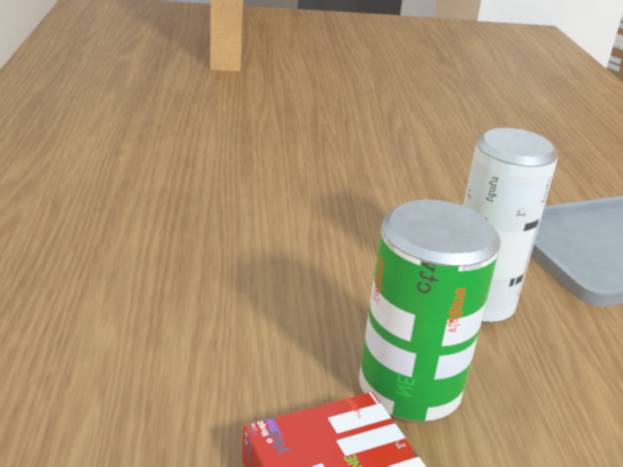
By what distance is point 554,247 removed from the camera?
63.5 centimetres

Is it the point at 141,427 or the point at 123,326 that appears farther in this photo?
the point at 123,326

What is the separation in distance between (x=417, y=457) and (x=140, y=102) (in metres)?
0.577

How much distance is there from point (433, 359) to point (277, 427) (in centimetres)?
9.5

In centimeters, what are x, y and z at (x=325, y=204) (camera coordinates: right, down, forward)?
(1.3, -2.6, 67.3)

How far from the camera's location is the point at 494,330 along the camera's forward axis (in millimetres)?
536

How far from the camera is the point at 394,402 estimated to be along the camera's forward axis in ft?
1.454

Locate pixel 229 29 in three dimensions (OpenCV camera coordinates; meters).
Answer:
(-0.102, -0.253, 0.924)

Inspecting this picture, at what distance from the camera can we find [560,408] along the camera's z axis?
1.550 feet

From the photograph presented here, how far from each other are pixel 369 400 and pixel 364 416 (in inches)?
0.54

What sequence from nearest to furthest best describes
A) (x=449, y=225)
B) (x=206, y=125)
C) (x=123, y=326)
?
1. (x=449, y=225)
2. (x=123, y=326)
3. (x=206, y=125)

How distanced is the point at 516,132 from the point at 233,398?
25.6cm

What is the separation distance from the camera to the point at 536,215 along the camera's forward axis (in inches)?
19.59

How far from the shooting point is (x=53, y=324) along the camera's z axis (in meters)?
0.503

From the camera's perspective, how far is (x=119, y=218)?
0.625m

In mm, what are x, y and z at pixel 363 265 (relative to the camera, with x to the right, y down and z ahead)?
(42, 25, 594)

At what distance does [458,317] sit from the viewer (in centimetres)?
40.8

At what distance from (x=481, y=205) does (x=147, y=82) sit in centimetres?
53.1

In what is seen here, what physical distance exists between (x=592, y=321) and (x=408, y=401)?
19.3cm

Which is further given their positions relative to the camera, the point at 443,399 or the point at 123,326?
the point at 123,326

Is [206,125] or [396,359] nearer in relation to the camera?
[396,359]

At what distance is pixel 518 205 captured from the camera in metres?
0.486

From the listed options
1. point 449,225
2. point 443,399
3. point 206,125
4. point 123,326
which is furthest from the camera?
point 206,125
